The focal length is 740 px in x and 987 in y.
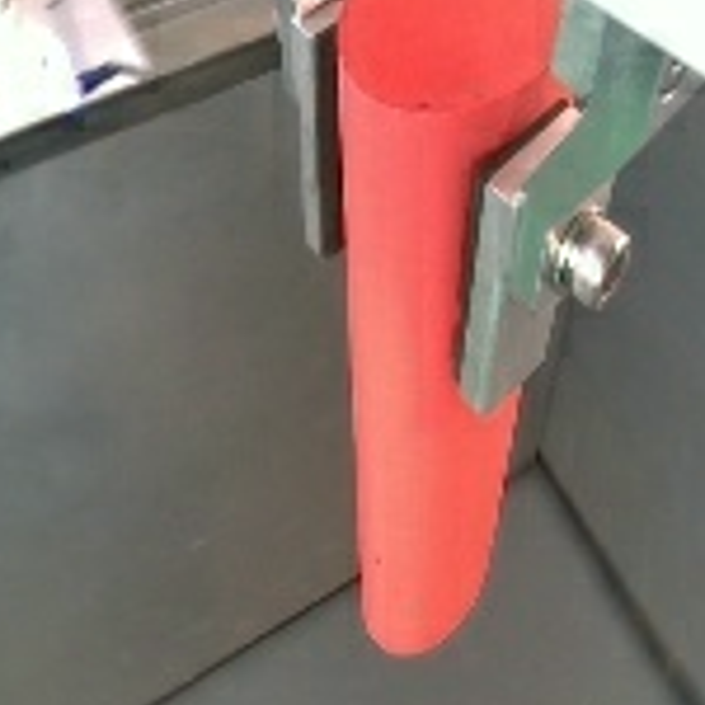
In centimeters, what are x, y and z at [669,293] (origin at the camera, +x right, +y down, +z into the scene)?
(18.1, -2.5, 41.7)

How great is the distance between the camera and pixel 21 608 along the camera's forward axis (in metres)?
0.353

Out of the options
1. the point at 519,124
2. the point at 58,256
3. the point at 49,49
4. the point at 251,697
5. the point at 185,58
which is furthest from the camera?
the point at 185,58

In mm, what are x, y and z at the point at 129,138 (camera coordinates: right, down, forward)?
(-107, -76, 363)

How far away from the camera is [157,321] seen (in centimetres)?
37.0

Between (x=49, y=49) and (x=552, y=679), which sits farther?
(x=49, y=49)

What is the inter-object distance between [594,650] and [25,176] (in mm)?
344

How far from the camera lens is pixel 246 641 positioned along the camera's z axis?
1.293 ft

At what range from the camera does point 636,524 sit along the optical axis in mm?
407

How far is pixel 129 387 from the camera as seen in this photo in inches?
14.42

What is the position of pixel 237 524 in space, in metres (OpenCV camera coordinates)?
(-0.061, 0.069, 0.389)

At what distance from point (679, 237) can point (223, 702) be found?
0.319m

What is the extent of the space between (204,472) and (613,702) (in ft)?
0.776

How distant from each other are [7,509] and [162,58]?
463 mm

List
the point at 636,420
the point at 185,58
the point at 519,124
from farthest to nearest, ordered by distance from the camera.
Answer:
the point at 185,58, the point at 636,420, the point at 519,124

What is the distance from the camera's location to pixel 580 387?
1.452 ft

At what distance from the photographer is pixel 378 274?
150 millimetres

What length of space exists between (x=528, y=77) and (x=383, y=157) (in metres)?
0.025

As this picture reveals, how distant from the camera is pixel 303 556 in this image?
40.3cm

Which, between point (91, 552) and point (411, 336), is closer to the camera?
point (411, 336)

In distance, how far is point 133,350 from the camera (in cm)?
36.6

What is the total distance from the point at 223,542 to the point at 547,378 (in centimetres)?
20.9

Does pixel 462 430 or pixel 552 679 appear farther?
pixel 552 679
